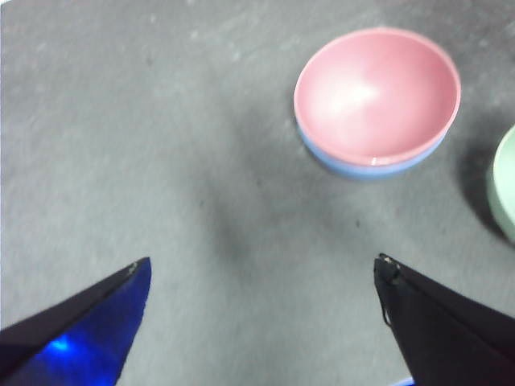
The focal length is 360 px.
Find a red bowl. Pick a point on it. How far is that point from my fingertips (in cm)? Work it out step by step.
Where the fingertips would meet: at (263, 267), depth ≈ 13.3 cm
Red bowl: at (377, 92), depth ≈ 42.6 cm
Ahead = object depth − fingertip depth = 42.6 − 13.3 = 29.3 cm
Right of the fingertips ≈ 13.3 cm
Down from the fingertips ≈ -14.5 cm
Straight-line distance = √(ahead² + right² + down²) = √(29.3² + 13.3² + (-14.5)²) = 35.3 cm
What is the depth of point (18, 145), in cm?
52.8
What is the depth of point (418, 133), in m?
0.391
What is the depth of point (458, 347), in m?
0.087
